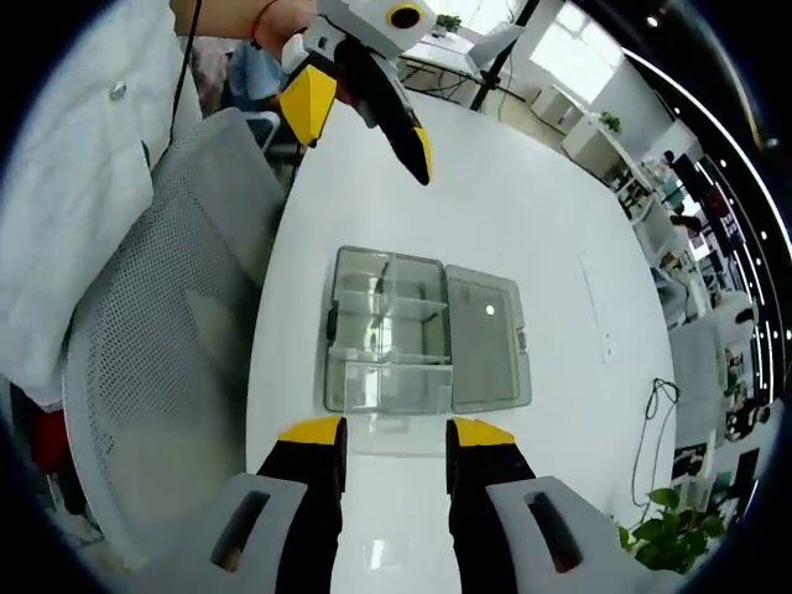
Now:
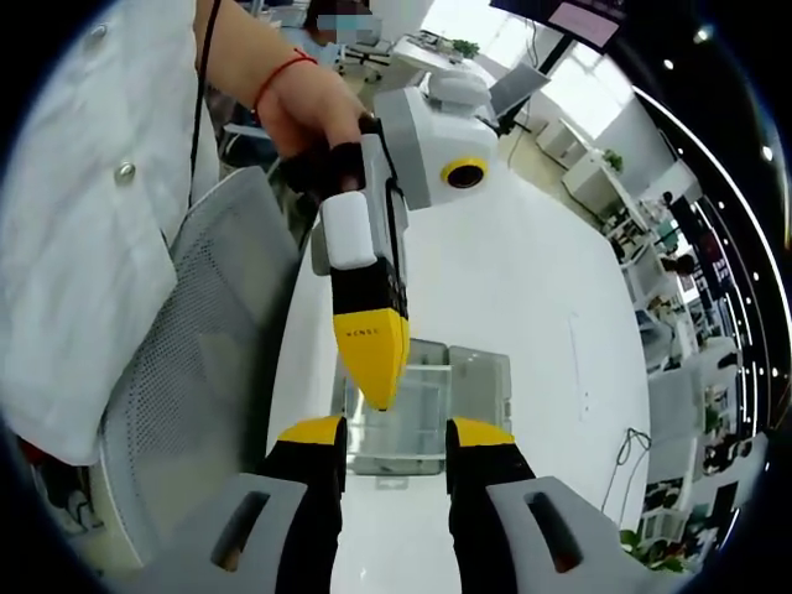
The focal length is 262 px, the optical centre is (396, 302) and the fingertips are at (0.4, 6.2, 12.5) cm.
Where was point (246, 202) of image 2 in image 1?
[228, 140]
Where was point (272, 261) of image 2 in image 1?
[258, 207]
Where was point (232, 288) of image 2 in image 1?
[213, 224]
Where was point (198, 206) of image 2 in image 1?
[179, 144]
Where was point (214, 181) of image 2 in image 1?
[197, 126]
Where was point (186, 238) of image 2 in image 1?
[167, 169]
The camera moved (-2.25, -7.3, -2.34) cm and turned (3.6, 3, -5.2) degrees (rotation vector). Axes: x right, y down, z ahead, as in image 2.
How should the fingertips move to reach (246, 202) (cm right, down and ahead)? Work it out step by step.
Same point in image 1: (228, 140)
Lens distortion: too large to triangulate
Depth: about 21.7 cm
Right of the camera: about -15.0 cm
Down from the camera: about -10.0 cm
Offset = (right, down, depth) - fingertips = (-15.0, -10.0, 21.7) - (0.4, 6.2, 12.5) = (-15.4, -16.2, 9.2) cm
Would closing now pinch that exact spot? no
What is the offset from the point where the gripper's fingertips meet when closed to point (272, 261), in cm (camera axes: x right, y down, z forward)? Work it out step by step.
Same point in image 1: (258, 207)
Lens distortion: too large to triangulate
Depth: about 29.4 cm
Right of the camera: about -15.2 cm
Down from the camera: about -5.0 cm
Offset = (right, down, depth) - fingertips = (-15.2, -5.0, 29.4) - (0.4, 6.2, 12.5) = (-15.6, -11.2, 16.9) cm
Would closing now pinch that exact spot? no
